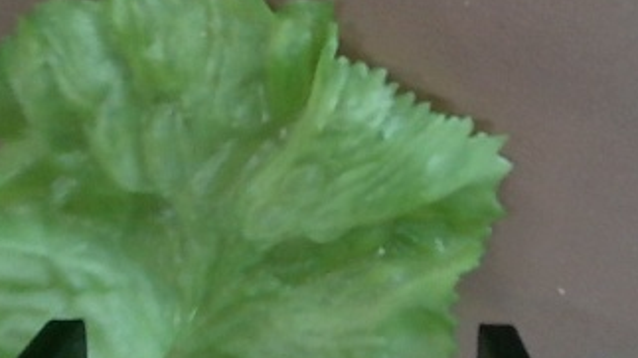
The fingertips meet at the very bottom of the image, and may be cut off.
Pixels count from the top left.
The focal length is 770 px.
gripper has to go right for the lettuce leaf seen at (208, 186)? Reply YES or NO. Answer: NO
